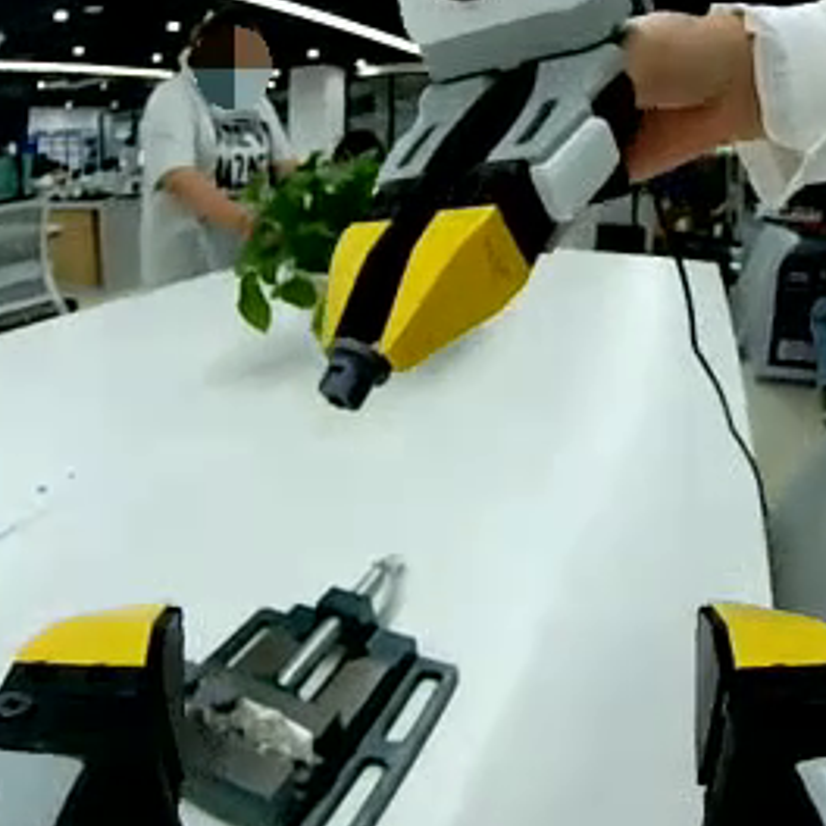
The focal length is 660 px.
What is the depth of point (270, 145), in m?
1.77
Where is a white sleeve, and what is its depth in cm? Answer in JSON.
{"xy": [170, 120], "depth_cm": 150.5}
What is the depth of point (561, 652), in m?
0.37
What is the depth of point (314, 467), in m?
0.61
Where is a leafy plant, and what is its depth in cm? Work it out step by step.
Location: (301, 211)
Edge pixels: (298, 308), (311, 162)
Size in the image = √((311 - 298)² + (308 - 162)²) = 147 px
True size ≈ 19.5 cm
Distance from the camera = focal length × true size / size in the image = 660 × 19.5 / 147 = 87.6 cm
